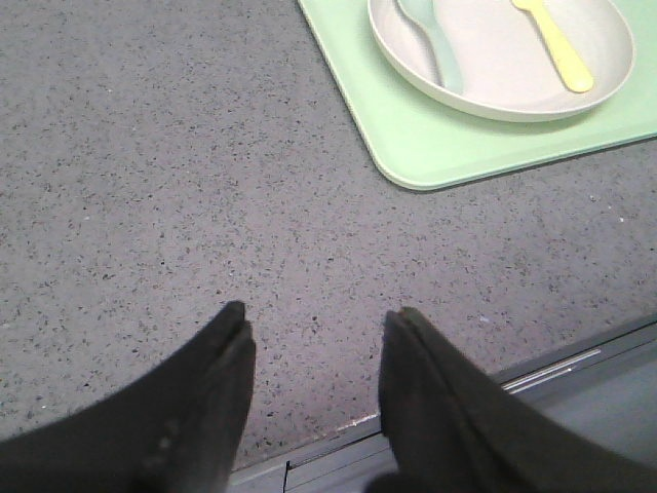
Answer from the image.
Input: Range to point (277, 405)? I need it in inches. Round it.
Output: Approximately 11 inches.
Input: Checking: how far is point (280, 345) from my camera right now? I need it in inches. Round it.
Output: It's roughly 11 inches from the lens.
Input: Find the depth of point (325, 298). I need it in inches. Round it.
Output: The depth is 12 inches.
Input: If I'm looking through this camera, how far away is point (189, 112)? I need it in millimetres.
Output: That's 379 millimetres.
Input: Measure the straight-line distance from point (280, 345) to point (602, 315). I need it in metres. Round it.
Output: Best guess: 0.20 metres.
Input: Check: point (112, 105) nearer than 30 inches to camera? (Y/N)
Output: Y
